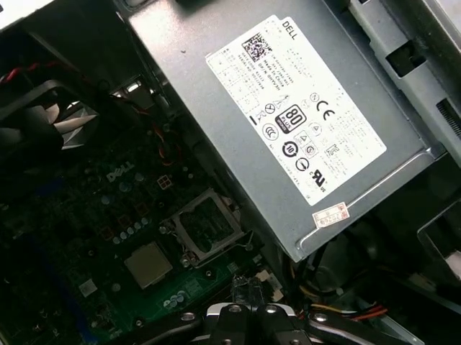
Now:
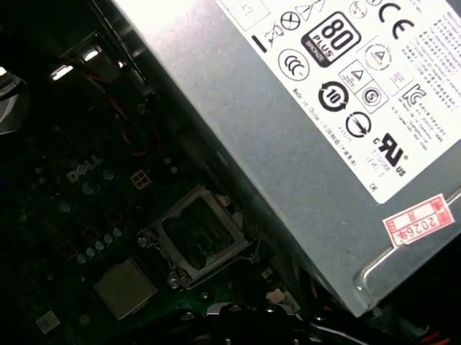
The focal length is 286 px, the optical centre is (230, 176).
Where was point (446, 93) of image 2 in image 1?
[350, 149]
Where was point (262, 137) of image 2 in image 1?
[252, 169]
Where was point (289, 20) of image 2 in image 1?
[269, 108]
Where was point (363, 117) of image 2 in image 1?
[305, 160]
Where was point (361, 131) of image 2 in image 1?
[303, 167]
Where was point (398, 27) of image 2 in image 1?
[326, 114]
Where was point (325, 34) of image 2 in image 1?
[288, 116]
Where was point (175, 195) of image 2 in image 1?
[189, 195]
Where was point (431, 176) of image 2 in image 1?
[338, 192]
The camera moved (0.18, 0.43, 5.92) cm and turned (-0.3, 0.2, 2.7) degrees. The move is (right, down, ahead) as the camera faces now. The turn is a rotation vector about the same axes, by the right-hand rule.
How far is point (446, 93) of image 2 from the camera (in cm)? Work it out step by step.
In image 1: (350, 149)
Lens distortion: small
Corrected for the turn = (350, 149) rotated by (0.3, -0.2, -2.7) degrees = (347, 142)
Shift in x = 347 - 446 = -99 px
Pixels from centre = 347 - 230 = 117 px
Depth = (focal length * move right - pixels from centre * move ahead) / shift = (286 * 0.18 - 117 * 5.92) / (-99) = (51.48 - 692.64) / (-99) = -641.16 / (-99) = 6.5 cm
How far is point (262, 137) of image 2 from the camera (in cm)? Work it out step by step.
In image 1: (252, 169)
Lens distortion: small
Corrected for the turn = (252, 169) rotated by (0.3, -0.2, -2.7) degrees = (251, 166)
Shift in y = 166 - 137 = 29 px
Pixels from centre = 166 - 176 = -10 px
Depth = (focal length * move down - pixels from centre * move ahead) / shift = (286 * 0.43 - (-10) * 5.92) / 29 = (122.98 - (-59.2)) / 29 = 182.18 / 29 = 6.3 cm
